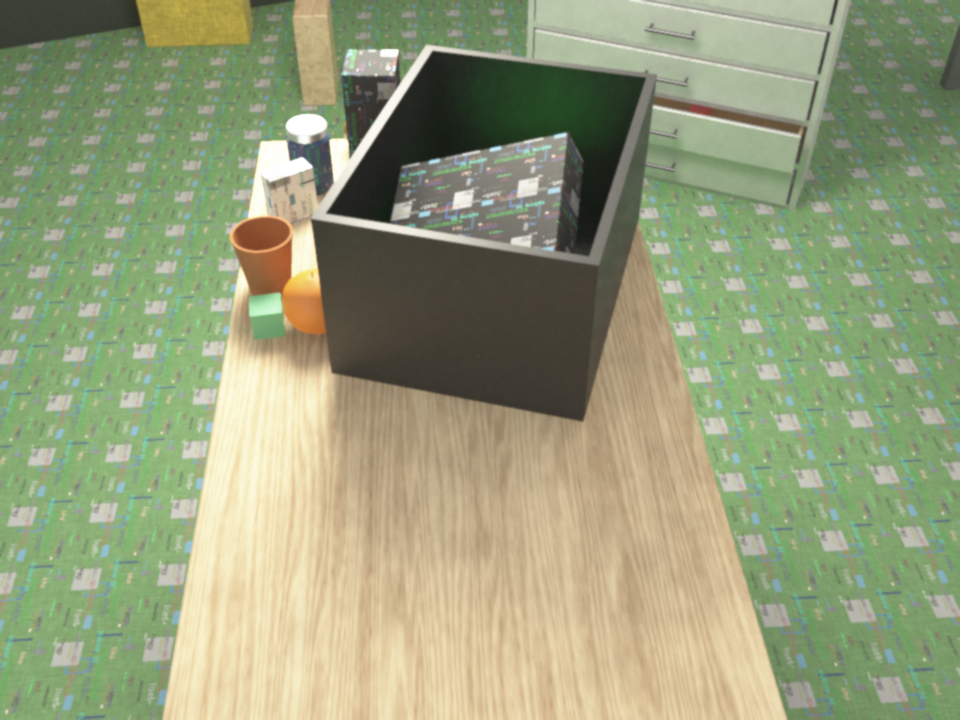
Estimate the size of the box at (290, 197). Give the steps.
Real span: about 8.2 cm
Opposite edges: (285, 163), (295, 221)
Span in the image = sqrt((295 - 285)^2 + (221 - 163)^2) = 59 px
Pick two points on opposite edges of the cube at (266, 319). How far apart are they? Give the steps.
Real span: about 5.1 cm
Opposite edges: (264, 295), (269, 337)
Span in the image = sqrt((269 - 264)^2 + (337 - 295)^2) = 42 px
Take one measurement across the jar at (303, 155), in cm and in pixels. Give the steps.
Real span: about 5.9 cm
Opposite edges: (288, 157), (331, 153)
Span in the image = sqrt((331 - 288)^2 + (157 - 153)^2) = 43 px
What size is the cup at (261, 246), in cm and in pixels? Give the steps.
Real span: about 9.9 cm
Opposite edges: (261, 216), (261, 294)
Span in the image = 294 - 216 = 78 px
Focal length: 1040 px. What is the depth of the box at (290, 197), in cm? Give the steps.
Distance = focal length * real span / span in the image = 1040 * 8.2 / 59 = 144.5 cm
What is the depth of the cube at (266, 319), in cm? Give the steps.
Distance = focal length * real span / span in the image = 1040 * 5.1 / 42 = 126.3 cm
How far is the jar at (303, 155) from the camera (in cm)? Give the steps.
Distance = focal length * real span / span in the image = 1040 * 5.9 / 43 = 142.7 cm
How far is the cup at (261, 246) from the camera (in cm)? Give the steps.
Distance = focal length * real span / span in the image = 1040 * 9.9 / 78 = 132.0 cm
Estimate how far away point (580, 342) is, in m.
1.086
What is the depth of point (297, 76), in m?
3.308
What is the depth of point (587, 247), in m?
1.395
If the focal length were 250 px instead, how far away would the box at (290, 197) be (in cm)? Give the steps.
Distance = focal length * real span / span in the image = 250 * 8.2 / 59 = 34.7 cm
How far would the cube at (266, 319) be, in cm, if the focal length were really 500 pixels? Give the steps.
Distance = focal length * real span / span in the image = 500 * 5.1 / 42 = 60.7 cm
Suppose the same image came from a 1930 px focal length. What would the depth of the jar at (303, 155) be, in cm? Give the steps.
Distance = focal length * real span / span in the image = 1930 * 5.9 / 43 = 264.8 cm
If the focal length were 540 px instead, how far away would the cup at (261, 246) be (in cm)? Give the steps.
Distance = focal length * real span / span in the image = 540 * 9.9 / 78 = 68.5 cm
